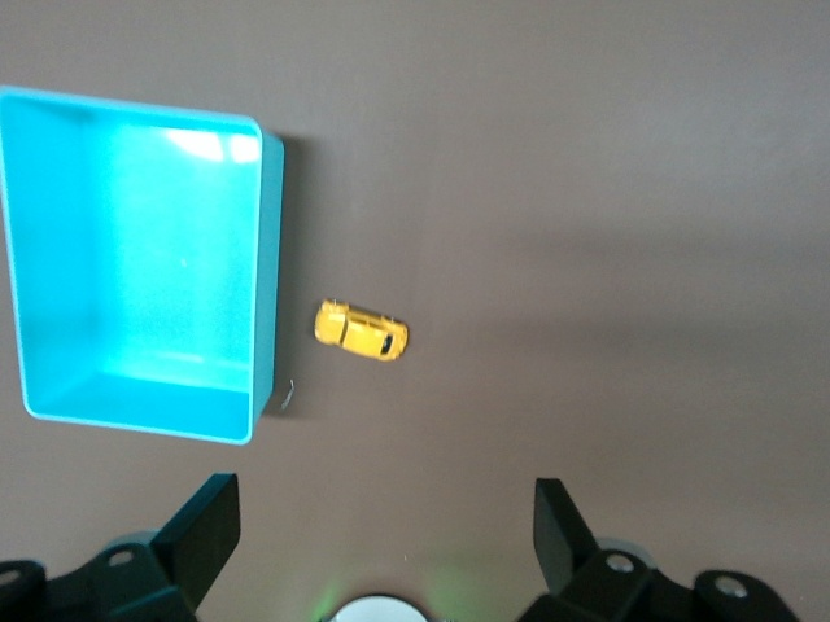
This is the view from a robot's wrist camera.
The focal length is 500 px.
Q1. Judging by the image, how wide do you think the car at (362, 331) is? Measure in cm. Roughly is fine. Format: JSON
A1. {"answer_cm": 5}

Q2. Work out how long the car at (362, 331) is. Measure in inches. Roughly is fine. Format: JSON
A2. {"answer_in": 4}

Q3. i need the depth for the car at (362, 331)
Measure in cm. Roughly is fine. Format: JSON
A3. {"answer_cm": 55}

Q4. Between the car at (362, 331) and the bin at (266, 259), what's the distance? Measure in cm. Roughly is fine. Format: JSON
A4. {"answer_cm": 13}

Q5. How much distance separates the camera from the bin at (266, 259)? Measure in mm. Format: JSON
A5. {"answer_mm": 507}

